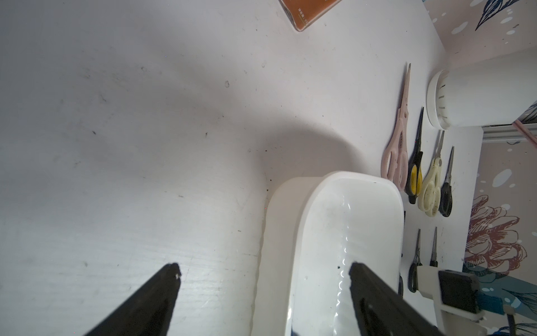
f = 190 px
What's the approach-axis offset to the black-and-yellow scissors @ (414,180) from the fingertips? (Unit: cm) A rough figure will do.
24 centimetres
What is the lateral distance, with direction, from the gripper tips to the black-and-yellow scissors @ (414,180)? (Unit: cm) A rough figure will do.
right by 28 centimetres
